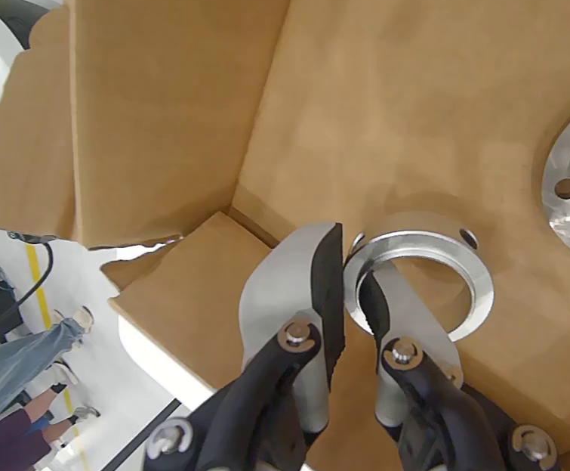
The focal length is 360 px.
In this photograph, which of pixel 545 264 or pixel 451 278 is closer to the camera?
pixel 545 264

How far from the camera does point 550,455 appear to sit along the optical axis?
60 mm

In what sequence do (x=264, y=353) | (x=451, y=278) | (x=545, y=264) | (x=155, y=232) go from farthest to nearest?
(x=155, y=232) > (x=451, y=278) > (x=545, y=264) > (x=264, y=353)

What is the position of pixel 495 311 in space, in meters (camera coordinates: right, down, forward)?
(0.082, 0.029, 0.129)

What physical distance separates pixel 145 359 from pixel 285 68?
30.1 cm

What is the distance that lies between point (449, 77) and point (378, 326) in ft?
0.263

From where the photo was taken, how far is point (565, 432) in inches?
5.15

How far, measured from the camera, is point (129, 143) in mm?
139

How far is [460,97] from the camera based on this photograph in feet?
0.356

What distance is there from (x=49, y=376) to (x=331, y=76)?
13.461 feet

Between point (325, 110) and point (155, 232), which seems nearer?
point (325, 110)

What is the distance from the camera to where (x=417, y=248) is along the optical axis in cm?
10.6

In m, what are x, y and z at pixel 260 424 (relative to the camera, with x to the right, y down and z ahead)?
(-0.005, 0.037, 0.071)

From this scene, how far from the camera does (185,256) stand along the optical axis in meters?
0.172

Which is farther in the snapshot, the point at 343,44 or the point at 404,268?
the point at 404,268

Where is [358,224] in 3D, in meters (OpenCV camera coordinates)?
(0.031, -0.004, 0.150)

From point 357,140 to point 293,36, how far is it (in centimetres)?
4.3

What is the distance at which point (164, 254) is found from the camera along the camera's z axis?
0.568ft

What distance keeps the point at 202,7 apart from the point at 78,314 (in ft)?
8.903

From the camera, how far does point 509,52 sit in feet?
0.314

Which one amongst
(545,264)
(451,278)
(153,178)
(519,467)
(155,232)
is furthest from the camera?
(155,232)

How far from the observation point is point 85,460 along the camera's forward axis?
4232 mm
